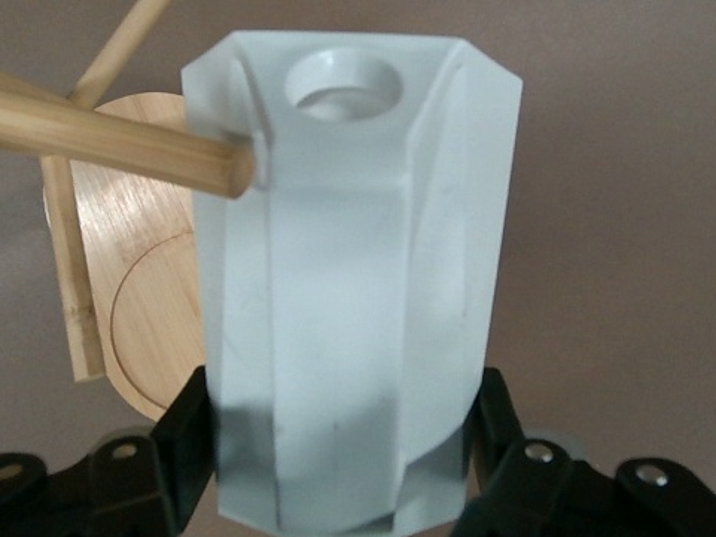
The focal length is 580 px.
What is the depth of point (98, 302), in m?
0.35
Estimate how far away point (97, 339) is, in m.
0.20
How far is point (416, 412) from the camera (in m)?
0.12
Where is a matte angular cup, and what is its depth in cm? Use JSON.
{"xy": [356, 295], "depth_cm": 10.5}
